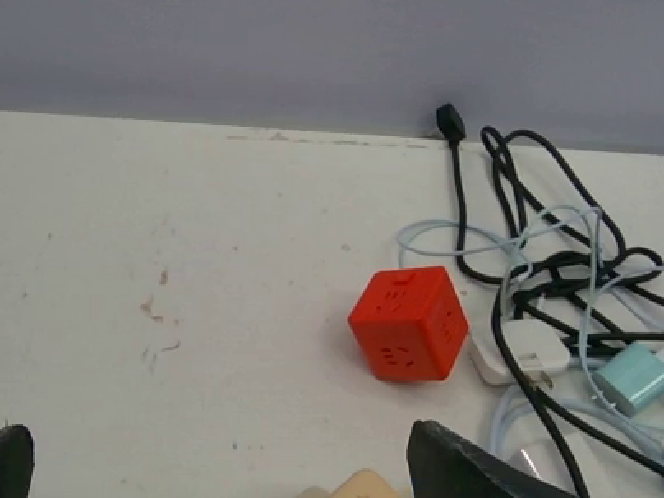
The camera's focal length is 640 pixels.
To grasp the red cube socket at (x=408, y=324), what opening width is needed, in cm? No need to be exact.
Around 9 centimeters across.
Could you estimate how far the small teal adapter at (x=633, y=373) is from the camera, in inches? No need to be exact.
Somewhere near 19 inches.
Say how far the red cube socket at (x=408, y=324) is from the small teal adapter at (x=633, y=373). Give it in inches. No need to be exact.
The distance is about 8 inches.
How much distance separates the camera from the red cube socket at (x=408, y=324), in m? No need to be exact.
Depth: 0.42 meters.
